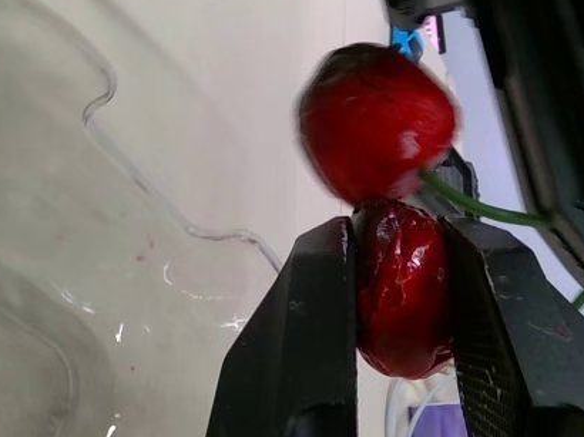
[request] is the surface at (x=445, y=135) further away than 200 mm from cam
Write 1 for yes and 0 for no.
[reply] 0
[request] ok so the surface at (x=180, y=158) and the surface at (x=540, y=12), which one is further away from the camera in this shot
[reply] Checking the surface at (x=180, y=158) against the surface at (x=540, y=12), the farther from the camera turns out to be the surface at (x=180, y=158).
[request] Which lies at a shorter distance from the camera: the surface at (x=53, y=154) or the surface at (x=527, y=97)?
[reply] Between the surface at (x=53, y=154) and the surface at (x=527, y=97), the lens is nearest to the surface at (x=527, y=97).
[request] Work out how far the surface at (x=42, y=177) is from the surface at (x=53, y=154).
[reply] The real-world distance between the surface at (x=42, y=177) and the surface at (x=53, y=154) is approximately 10 mm.
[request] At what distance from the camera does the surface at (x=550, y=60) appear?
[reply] The distance from the camera to the surface at (x=550, y=60) is 84 mm.
